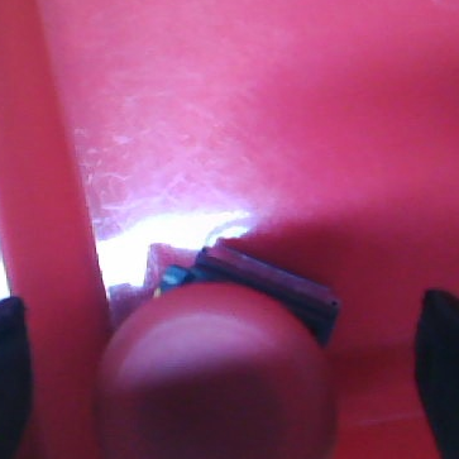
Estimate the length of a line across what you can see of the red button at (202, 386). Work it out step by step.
True size: about 3.7 cm
Endpoints: (99, 386), (331, 386)
Apparent size = 331 - 99 = 232 px
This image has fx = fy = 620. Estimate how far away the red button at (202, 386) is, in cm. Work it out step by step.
Distance = focal length * true size / apparent size = 620 * 3.7 / 232 = 9.9 cm
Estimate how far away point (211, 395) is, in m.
0.097
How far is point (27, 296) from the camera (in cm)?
15.5
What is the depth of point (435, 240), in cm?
16.8
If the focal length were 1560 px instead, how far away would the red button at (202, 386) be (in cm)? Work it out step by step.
Distance = focal length * true size / apparent size = 1560 * 3.7 / 232 = 24.9 cm
